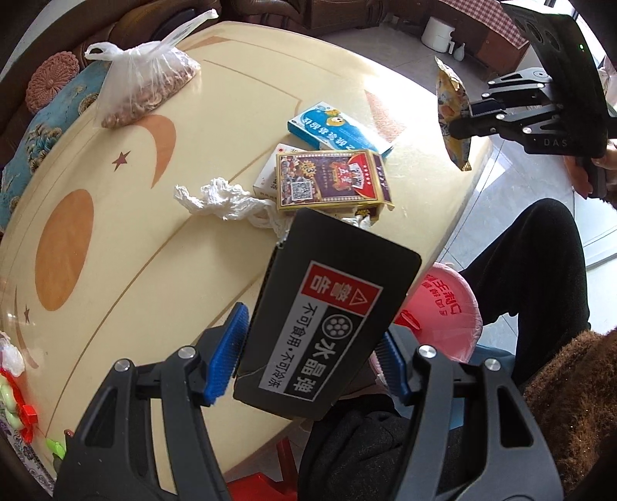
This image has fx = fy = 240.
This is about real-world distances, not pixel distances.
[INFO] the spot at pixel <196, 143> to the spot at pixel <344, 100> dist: 21cm
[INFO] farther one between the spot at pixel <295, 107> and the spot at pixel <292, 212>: The spot at pixel <295, 107>
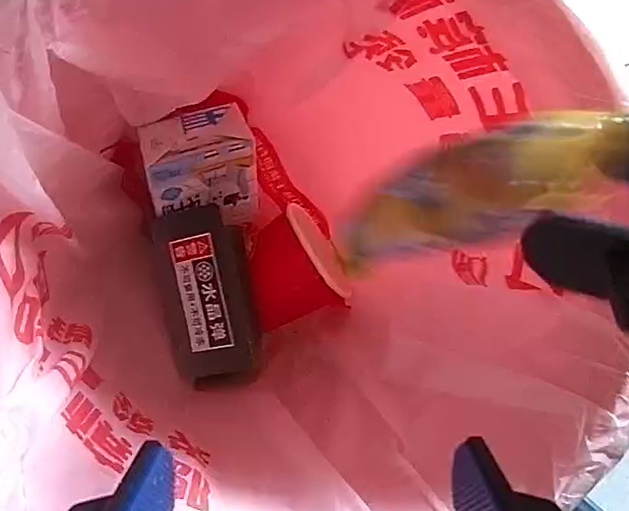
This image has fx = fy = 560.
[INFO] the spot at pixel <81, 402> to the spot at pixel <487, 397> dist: 18cm
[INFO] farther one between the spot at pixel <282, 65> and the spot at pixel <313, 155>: The spot at pixel <313, 155>
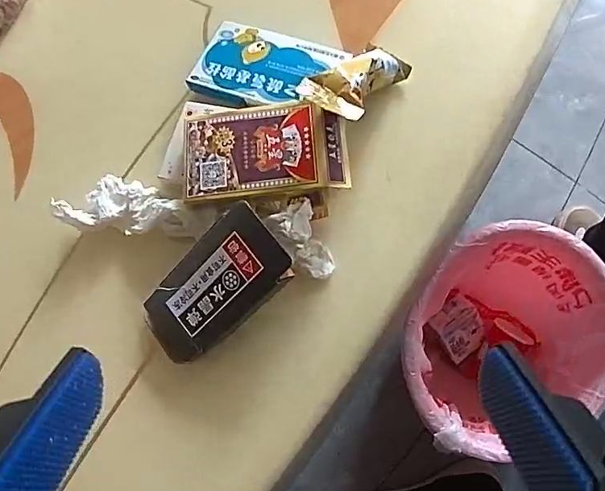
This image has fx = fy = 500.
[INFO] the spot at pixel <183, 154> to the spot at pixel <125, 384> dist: 16cm
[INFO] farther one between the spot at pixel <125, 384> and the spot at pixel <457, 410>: The spot at pixel <457, 410>
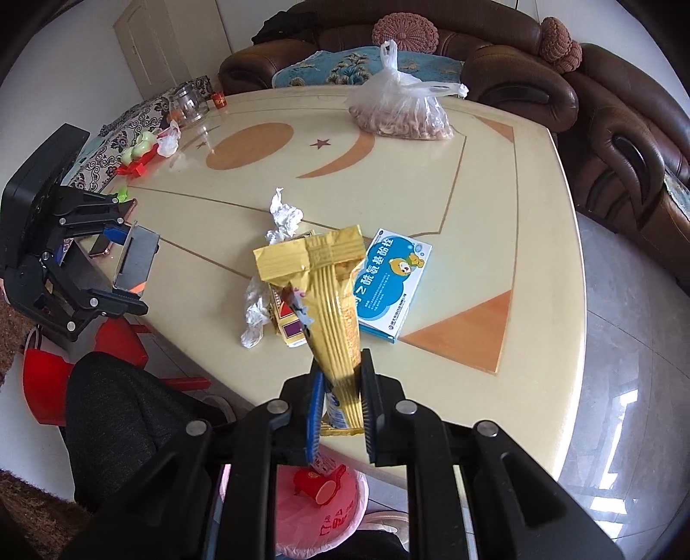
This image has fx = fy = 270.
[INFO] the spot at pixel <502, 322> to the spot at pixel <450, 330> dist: 6cm
